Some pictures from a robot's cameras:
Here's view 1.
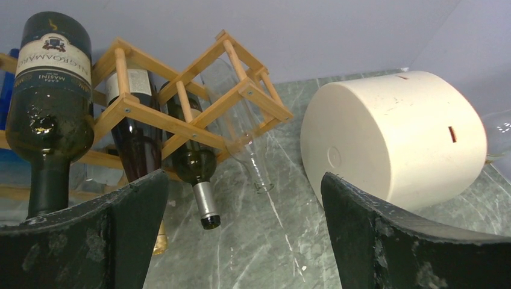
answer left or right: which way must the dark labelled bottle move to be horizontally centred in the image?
Right

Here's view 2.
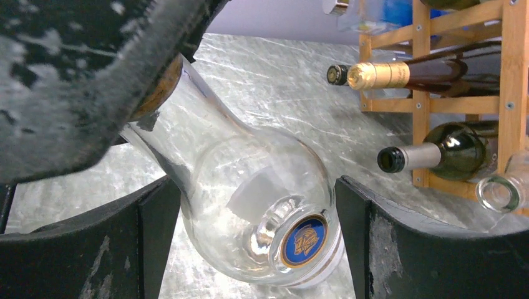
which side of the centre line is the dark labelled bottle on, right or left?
Right

